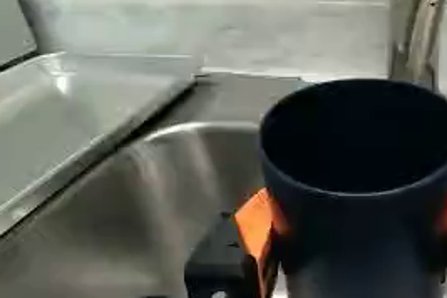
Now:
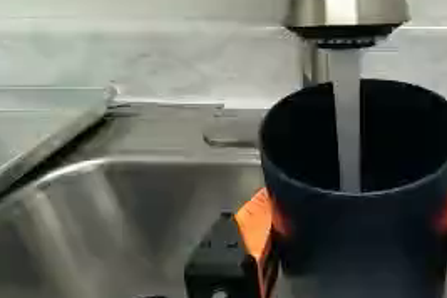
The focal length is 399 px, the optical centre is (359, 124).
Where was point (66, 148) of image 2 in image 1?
[158, 114]
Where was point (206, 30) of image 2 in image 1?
[290, 5]
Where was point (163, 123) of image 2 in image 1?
[247, 92]
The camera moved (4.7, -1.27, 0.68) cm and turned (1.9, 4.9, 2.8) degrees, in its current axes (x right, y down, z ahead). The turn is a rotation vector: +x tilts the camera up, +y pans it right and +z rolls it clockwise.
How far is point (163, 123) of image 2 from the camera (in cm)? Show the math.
Match in image 1: (247, 92)
Lens distortion: small
With the camera's turn undone = (247, 92) rotated by (-1.9, -4.9, -2.8) degrees = (208, 111)
Shift in x = 208 − 163 = 45 px
Pixels from centre = 208 − 359 = -151 px
Depth = (focal length × move right − pixels from centre × move ahead) / shift = (399 × 4.7 − (-151) × 0.68) / 45 = (1875.3 − (-102.68)) / 45 = 1977.98 / 45 = 44.0 cm
